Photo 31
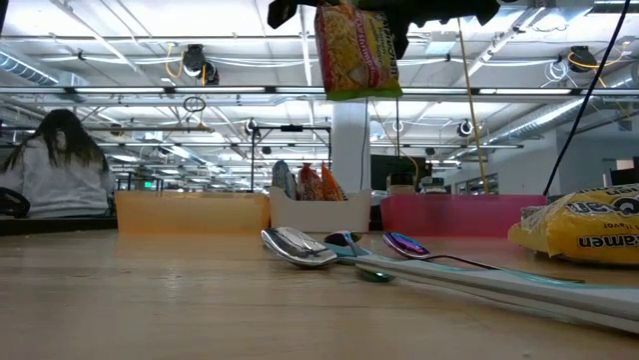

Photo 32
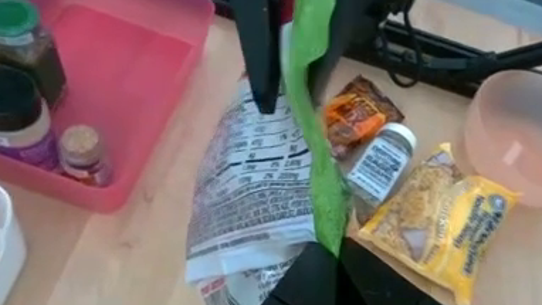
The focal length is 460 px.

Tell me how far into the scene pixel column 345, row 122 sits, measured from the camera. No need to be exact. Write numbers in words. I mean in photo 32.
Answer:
Twenty inches
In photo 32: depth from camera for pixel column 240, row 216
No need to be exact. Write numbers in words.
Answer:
Five inches
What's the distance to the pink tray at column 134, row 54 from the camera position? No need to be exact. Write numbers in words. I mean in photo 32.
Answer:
Twenty-one inches
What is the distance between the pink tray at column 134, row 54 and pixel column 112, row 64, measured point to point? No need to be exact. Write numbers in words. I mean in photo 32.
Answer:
One inch
